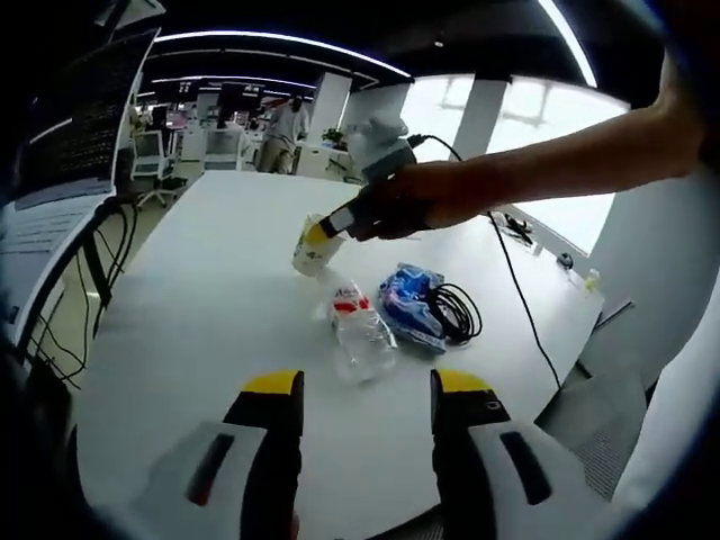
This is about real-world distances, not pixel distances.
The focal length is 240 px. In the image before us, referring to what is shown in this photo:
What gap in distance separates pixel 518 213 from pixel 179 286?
9.372 feet

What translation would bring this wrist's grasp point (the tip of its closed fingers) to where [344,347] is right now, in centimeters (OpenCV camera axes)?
(-2.4, 4.3, 14.3)

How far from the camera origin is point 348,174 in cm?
360.7

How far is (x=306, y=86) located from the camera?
470.3 cm

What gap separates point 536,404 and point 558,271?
119.3cm

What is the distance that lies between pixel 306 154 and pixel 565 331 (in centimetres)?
326.7

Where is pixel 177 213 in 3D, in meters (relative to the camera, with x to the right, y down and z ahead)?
(-0.484, -0.139, 0.449)

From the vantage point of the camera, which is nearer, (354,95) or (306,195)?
(306,195)

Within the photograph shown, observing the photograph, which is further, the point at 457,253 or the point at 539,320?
the point at 457,253

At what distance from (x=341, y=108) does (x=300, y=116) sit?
354.5 cm

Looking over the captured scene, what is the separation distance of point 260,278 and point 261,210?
0.305 m

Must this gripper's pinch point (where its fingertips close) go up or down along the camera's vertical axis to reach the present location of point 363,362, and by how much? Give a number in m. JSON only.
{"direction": "down", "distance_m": 0.059}

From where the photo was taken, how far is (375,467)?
165 millimetres

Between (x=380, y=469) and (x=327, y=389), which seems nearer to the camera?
(x=380, y=469)

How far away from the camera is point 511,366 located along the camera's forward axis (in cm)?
33.0

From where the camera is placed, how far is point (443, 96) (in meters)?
3.135

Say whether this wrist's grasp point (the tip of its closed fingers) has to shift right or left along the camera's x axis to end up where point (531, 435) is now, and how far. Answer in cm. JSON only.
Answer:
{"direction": "right", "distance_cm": 4.9}

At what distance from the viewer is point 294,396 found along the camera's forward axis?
8.6cm

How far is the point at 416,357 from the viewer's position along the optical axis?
0.309 metres

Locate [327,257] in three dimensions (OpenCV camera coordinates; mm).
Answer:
(-59, -16, 354)

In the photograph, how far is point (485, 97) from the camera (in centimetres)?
238.8

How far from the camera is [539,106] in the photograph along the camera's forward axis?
5.763ft

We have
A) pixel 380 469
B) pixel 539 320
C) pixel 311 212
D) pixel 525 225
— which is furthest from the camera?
pixel 525 225

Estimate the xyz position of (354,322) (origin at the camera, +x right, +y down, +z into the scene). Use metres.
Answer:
(-0.014, 0.063, 0.269)

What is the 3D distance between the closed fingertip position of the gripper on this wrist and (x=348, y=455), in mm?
136

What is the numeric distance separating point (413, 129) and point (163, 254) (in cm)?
455.4

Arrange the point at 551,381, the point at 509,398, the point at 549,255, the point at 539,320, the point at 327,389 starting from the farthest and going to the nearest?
1. the point at 549,255
2. the point at 539,320
3. the point at 551,381
4. the point at 509,398
5. the point at 327,389
